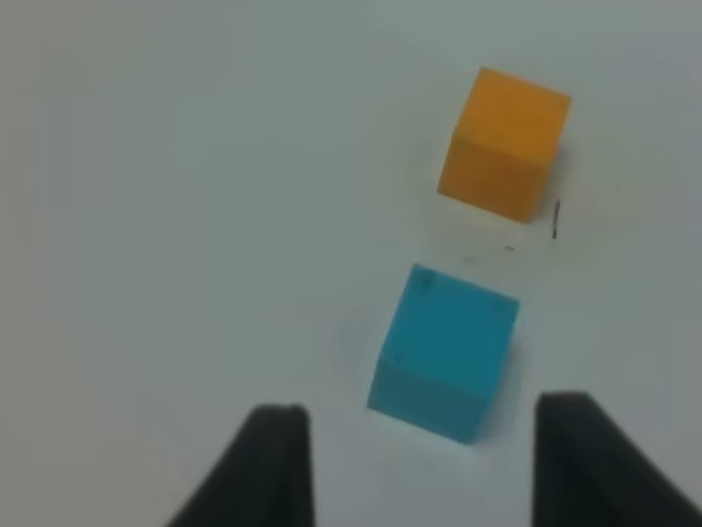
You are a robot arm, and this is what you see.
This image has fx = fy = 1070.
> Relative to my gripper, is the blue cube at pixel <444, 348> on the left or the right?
Right.
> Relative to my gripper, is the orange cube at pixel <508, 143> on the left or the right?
Right.
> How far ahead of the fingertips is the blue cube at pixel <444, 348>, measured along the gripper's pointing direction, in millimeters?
212mm.
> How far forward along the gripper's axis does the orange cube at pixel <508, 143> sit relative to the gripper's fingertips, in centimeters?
29.1cm.
